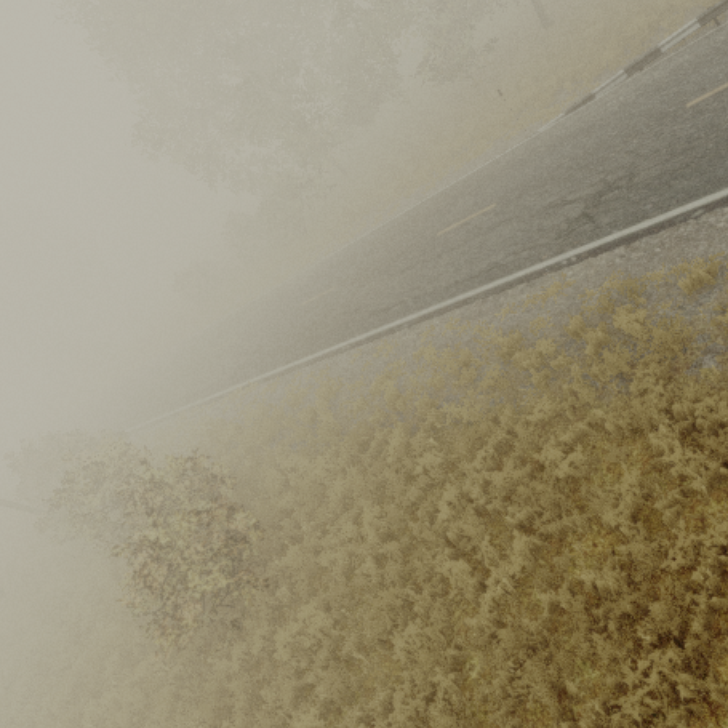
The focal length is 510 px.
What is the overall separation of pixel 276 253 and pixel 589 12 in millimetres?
20533

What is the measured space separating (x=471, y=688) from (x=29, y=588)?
21651 millimetres

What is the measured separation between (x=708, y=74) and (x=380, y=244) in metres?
11.4

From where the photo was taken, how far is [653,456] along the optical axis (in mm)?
7177

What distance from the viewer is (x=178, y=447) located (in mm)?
21002

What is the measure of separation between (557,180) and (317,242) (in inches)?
587

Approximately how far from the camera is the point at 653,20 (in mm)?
14922

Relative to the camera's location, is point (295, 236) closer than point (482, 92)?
No

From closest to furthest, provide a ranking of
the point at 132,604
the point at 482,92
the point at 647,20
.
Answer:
the point at 132,604, the point at 647,20, the point at 482,92

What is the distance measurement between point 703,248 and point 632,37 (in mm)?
11451

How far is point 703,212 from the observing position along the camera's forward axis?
8841mm

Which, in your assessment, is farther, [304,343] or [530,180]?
[304,343]

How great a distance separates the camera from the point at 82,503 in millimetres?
16496

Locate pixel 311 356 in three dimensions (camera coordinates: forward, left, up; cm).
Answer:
(1729, 176, 37)

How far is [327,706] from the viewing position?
8515mm

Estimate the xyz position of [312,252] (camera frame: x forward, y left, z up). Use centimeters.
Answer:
(2669, 270, 604)

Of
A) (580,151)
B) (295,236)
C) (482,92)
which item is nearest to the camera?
(580,151)

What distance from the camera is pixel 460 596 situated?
7.79 metres

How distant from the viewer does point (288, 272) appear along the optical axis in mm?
27037

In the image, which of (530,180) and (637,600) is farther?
(530,180)

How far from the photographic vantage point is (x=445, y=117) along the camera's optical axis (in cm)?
2583

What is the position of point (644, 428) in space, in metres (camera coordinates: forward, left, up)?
(7.14, -3.93, -0.86)
